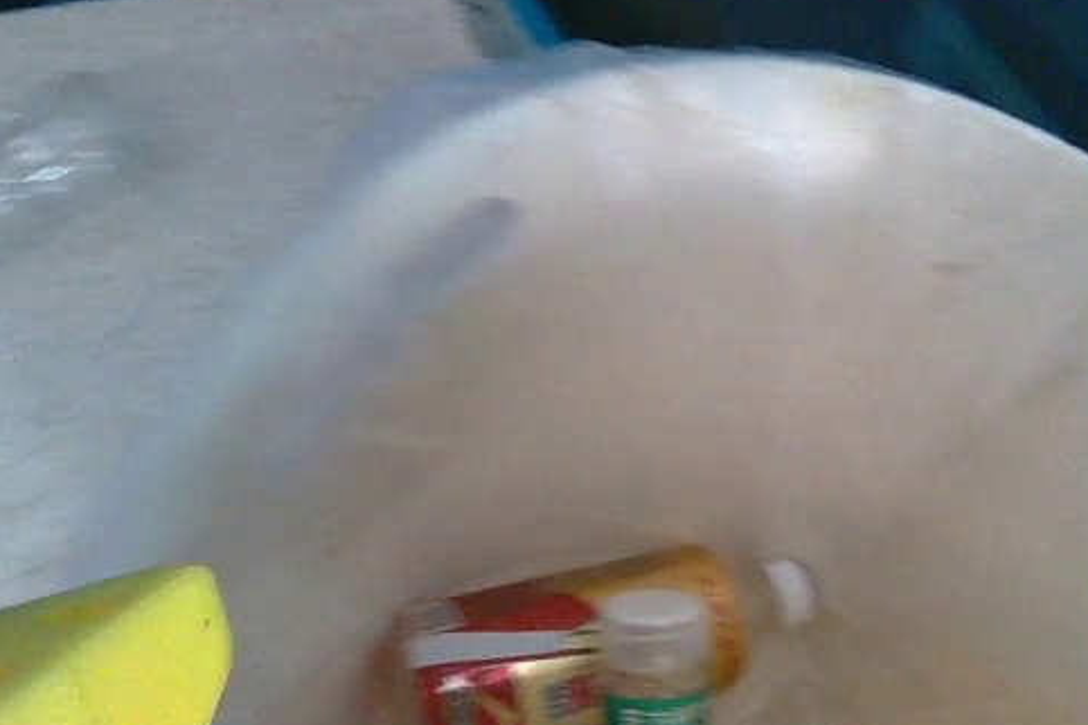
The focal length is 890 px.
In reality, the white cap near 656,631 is 4.2 cm wide.
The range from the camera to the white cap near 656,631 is 33.1 cm.
